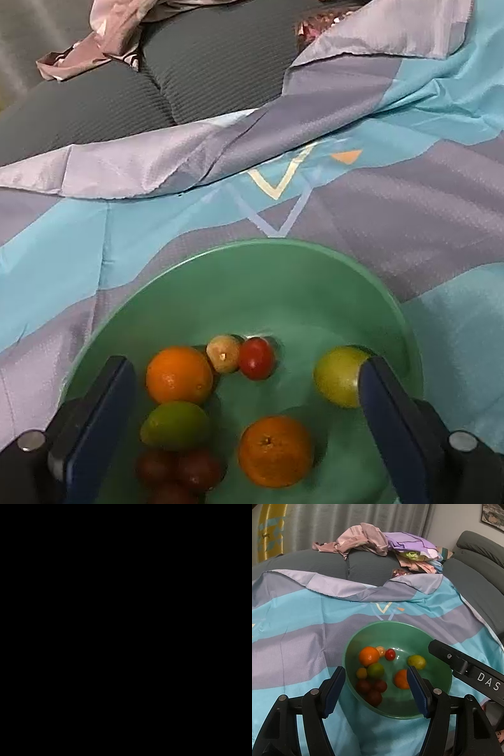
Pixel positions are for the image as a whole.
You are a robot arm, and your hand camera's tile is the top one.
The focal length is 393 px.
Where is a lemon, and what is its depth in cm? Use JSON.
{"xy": [339, 375], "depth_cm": 20.9}
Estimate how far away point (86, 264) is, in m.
0.450
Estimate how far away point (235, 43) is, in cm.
50.2
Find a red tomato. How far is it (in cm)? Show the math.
Location: (257, 357)
Edges: (255, 381), (259, 337)
Size in the image = √((259 - 255)² + (381 - 337)²) = 44 px
Physical size ≈ 2.9 cm
Depth = focal length · physical size / size in the image = 393 · 2.9 / 44 = 25.9 cm
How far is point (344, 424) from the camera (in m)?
0.214
